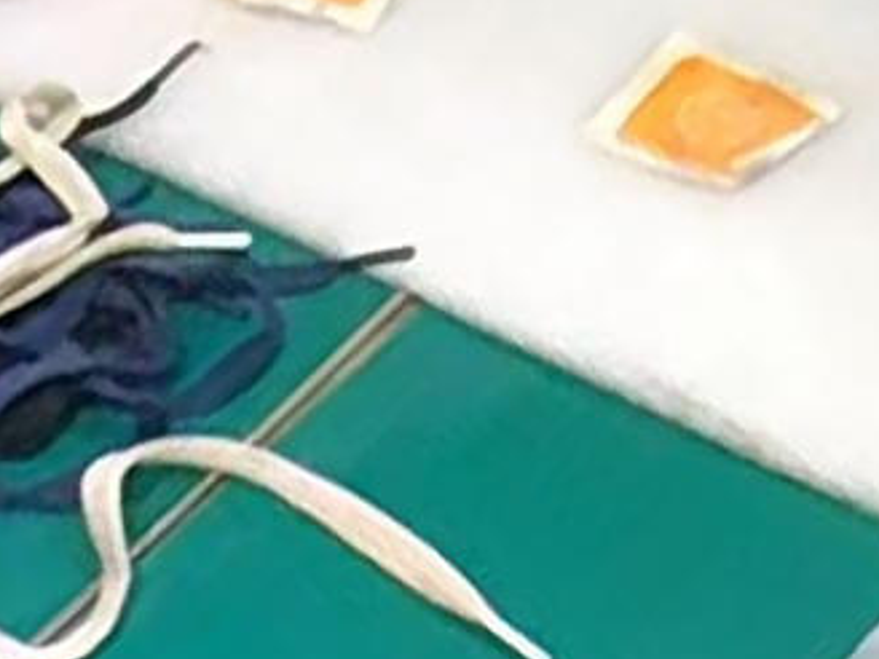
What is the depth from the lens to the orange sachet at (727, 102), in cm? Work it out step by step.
Edge pixels: (591, 132), (834, 113)
Actual span parallel to the image plane ≈ 6.0 cm
Span in the image = sqrt((834 - 591)^2 + (132 - 113)^2) = 244 px
Focal length ≈ 2040 px
Distance from the camera = focal length * actual span / span in the image = 2040 * 6.0 / 244 = 50.2 cm
